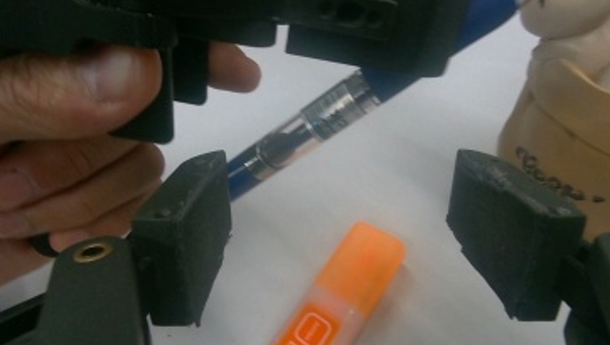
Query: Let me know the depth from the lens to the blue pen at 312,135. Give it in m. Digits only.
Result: 0.088
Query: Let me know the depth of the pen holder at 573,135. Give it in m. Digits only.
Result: 0.119
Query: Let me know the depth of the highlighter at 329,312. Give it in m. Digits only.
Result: 0.142
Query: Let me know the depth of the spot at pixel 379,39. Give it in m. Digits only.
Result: 0.071
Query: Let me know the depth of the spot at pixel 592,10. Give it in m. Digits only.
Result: 0.106
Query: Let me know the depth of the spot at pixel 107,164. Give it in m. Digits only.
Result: 0.101
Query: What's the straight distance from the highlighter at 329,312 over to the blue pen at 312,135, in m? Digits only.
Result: 0.084
